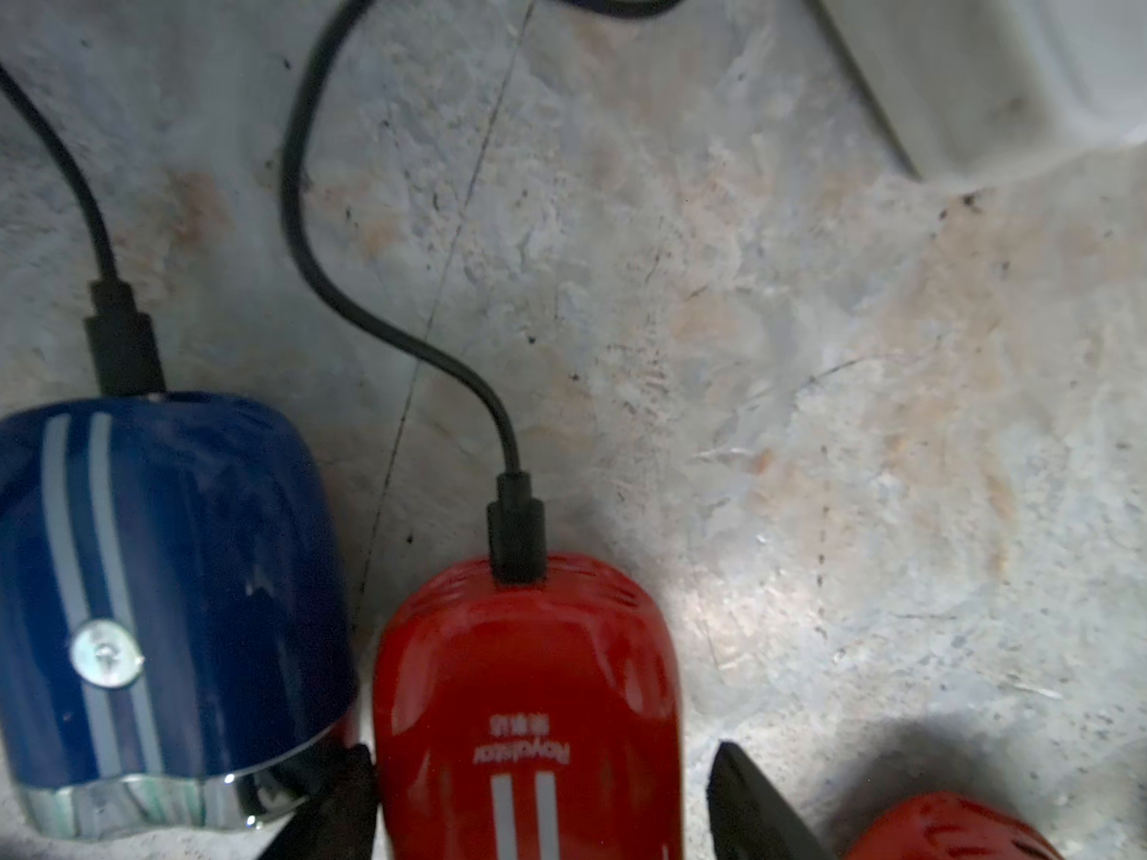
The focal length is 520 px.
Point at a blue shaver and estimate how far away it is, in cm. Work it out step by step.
Position in the image: (138, 606)
Edge pixels: (131, 396), (181, 827)
Size in the image = √((181 − 131)² + (827 − 396)²) = 434 px
Physical size ≈ 6.4 cm
Depth = focal length × physical size ÷ size in the image = 520 × 6.4 ÷ 434 = 7.7 cm
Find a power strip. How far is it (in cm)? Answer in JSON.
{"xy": [1053, 71], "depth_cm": 6.5}
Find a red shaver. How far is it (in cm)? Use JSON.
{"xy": [525, 717], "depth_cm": 7.8}
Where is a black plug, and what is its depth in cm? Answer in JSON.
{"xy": [517, 526], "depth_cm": 8.8}
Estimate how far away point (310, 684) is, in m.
0.087
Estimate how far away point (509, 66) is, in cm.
8.9
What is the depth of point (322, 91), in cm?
9.0
